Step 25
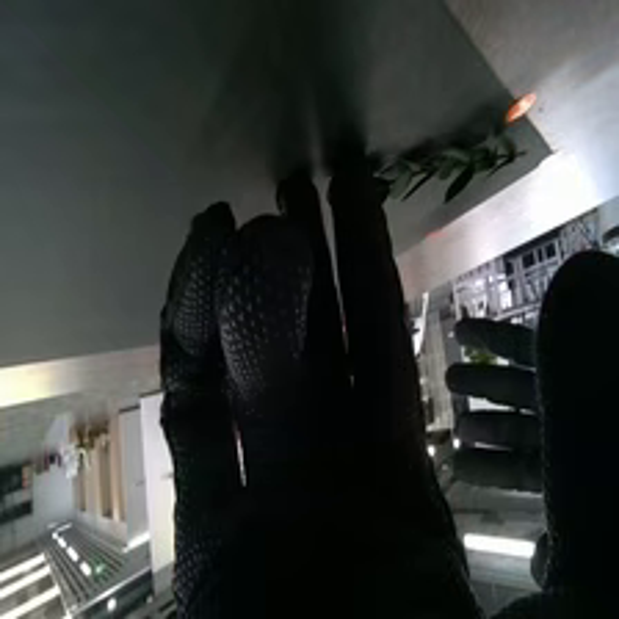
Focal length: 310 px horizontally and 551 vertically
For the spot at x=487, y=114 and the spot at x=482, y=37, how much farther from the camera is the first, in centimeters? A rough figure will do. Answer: 4 cm
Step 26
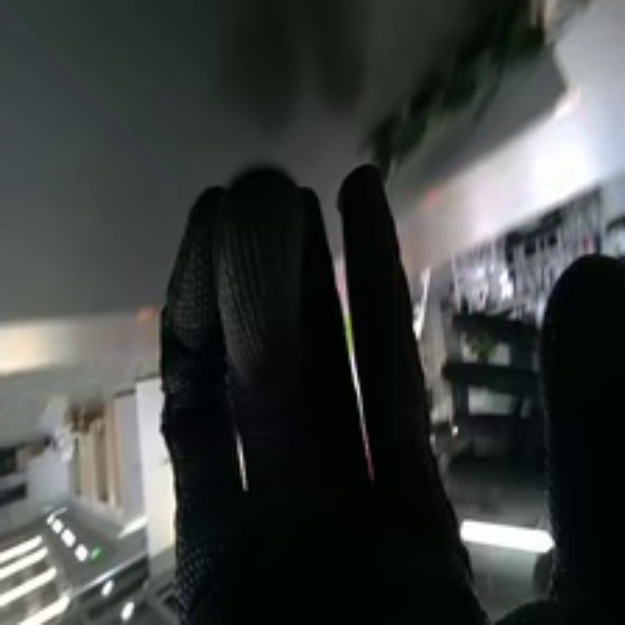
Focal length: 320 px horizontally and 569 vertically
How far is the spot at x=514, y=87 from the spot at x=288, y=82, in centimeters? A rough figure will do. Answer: 12 cm
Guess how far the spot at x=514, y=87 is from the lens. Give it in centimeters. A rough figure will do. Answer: 17 cm
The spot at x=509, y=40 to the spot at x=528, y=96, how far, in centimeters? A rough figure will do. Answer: 5 cm
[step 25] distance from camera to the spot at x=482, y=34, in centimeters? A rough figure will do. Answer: 11 cm
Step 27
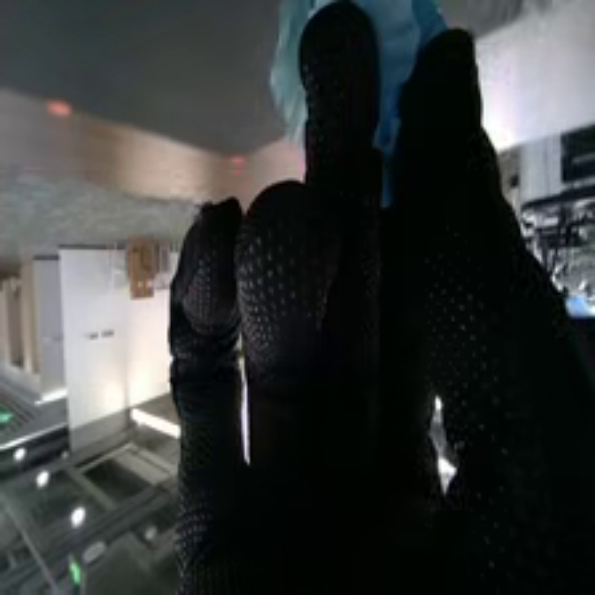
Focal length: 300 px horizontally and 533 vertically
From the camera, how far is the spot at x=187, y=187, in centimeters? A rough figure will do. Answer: 40 cm
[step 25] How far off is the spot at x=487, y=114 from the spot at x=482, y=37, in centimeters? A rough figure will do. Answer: 5 cm
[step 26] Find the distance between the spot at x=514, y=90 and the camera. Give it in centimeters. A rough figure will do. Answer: 17 cm
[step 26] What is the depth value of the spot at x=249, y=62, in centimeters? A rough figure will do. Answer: 11 cm
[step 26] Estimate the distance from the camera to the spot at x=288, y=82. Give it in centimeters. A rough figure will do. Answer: 12 cm
